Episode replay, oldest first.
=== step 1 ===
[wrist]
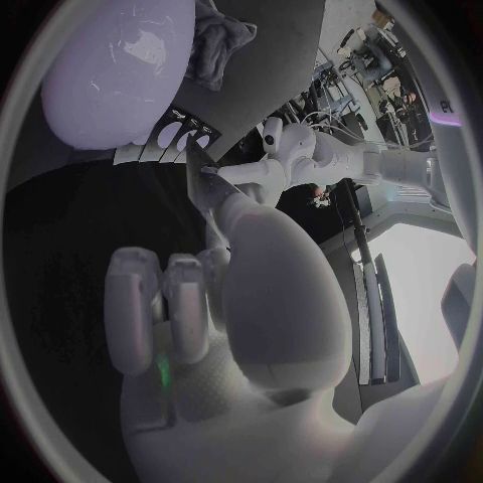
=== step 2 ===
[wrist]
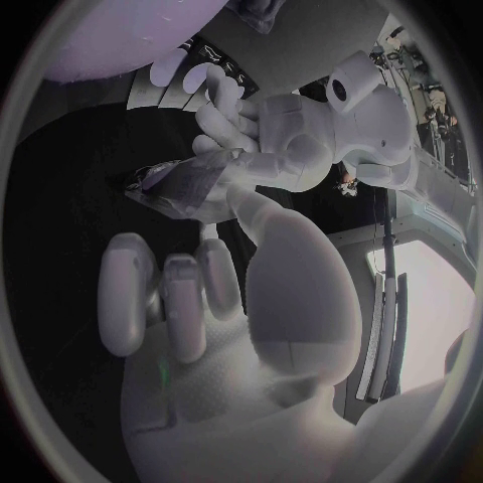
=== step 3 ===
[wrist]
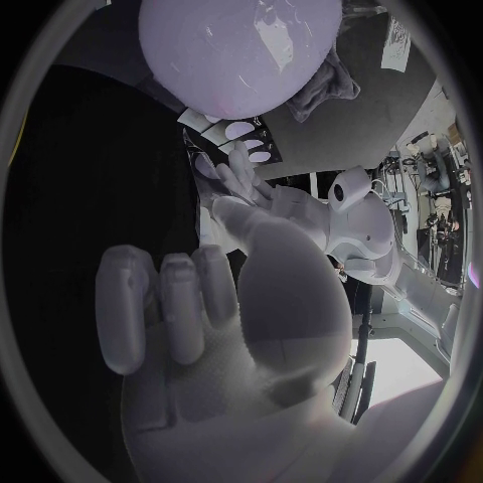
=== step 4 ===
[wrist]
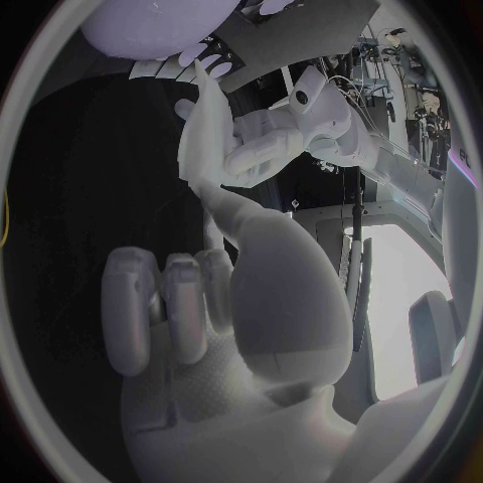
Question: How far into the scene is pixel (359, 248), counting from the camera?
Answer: 433 mm

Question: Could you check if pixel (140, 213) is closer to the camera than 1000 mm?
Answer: yes

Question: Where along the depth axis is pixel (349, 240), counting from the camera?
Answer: 479 mm

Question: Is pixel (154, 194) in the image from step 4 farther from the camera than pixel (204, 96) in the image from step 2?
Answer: yes

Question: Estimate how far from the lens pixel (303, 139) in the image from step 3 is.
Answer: 343 mm

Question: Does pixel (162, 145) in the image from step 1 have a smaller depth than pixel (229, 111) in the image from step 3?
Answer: no

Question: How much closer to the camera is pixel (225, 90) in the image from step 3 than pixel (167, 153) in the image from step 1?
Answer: 280 mm

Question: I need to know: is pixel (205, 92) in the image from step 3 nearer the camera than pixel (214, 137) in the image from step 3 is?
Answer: yes

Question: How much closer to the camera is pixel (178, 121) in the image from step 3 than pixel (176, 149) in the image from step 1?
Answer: 100 mm

